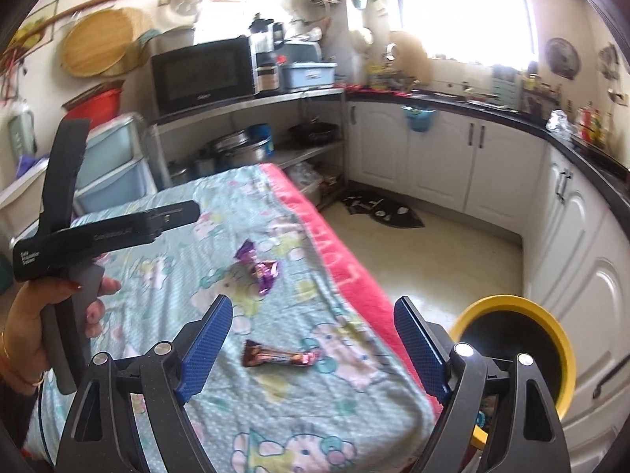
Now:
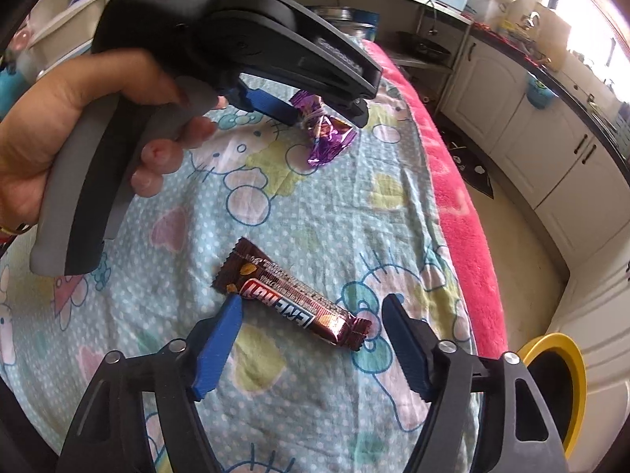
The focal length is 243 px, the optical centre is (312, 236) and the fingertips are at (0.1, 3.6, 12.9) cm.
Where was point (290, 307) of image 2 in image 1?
[279, 358]
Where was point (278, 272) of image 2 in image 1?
[268, 347]
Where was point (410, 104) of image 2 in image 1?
[306, 221]
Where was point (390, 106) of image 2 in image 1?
[295, 231]
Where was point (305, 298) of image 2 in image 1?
[285, 352]
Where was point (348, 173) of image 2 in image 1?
[283, 289]
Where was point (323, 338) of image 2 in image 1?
[299, 365]
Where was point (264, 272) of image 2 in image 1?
[262, 349]
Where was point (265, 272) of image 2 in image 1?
[263, 349]
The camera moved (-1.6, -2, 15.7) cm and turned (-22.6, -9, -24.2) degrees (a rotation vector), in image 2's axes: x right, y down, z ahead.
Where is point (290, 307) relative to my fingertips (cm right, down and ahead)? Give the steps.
In image 1: (279, 358)
Lens distortion: too large to triangulate
Estimated depth ≈ 11.4 cm
Right of the camera ≈ -1.1 cm
Down from the camera ≈ 3.5 cm
Offset = (right, down, depth) − fingertips = (-1.1, 3.5, 11.4) − (0.1, 3.6, 12.9) = (-1.2, -0.1, -1.5) cm
Between the fingers? yes
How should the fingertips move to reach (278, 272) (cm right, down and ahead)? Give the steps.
In image 1: (268, 347)
Lens distortion: too large to triangulate
Estimated depth ≈ 12.4 cm
Right of the camera = (x − centre x) × depth ÷ focal length = (278 − 312) × 12.4 ÷ 243 = -1.7 cm
Down from the camera = (y − centre y) × depth ÷ focal length = (272 − 236) × 12.4 ÷ 243 = 1.8 cm
Offset = (right, down, depth) − fingertips = (-1.7, 1.8, 12.4) − (0.1, 3.6, 12.9) = (-1.8, -1.8, -0.5) cm
Between the fingers? no
